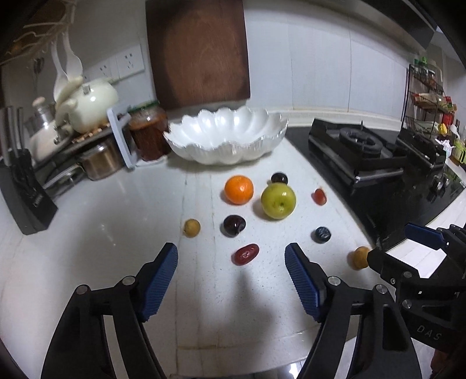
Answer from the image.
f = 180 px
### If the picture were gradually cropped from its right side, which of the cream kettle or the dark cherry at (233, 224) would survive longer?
The cream kettle.

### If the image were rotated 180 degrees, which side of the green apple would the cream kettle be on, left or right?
Right.

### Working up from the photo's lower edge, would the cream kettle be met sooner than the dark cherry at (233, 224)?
No.

